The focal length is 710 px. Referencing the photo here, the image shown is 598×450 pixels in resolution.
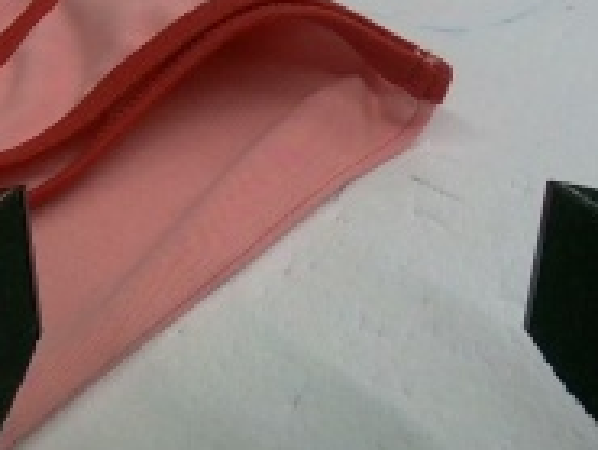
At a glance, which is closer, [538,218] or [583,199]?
[583,199]

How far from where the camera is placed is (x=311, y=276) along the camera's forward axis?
0.513 feet

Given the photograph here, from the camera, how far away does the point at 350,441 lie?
12.8 centimetres

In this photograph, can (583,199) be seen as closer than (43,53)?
Yes

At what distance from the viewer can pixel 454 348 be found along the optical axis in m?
0.143

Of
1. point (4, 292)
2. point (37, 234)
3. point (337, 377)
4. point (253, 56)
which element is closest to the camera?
point (4, 292)

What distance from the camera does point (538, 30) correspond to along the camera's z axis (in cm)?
22.6

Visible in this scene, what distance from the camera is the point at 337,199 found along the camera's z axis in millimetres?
174

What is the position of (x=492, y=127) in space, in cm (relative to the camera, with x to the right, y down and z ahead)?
(5.0, -2.6, 19.3)

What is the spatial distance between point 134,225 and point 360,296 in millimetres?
55

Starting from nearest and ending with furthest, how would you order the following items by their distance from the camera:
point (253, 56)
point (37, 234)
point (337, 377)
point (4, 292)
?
point (4, 292) → point (337, 377) → point (37, 234) → point (253, 56)

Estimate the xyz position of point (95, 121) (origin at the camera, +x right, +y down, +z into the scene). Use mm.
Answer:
(-52, -26, 174)

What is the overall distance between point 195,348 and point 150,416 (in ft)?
0.057

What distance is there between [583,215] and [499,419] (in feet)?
0.174

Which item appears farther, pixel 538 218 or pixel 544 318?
pixel 538 218

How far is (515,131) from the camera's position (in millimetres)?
192

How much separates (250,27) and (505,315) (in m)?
0.090

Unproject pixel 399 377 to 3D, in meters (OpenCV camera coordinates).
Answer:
(0.019, 0.029, 0.138)

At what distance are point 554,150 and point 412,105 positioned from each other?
0.037 metres

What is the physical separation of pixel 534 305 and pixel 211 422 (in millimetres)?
61

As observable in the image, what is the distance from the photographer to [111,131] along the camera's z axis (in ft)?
0.567

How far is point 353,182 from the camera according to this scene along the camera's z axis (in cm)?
17.8

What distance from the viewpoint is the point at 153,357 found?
0.141 m
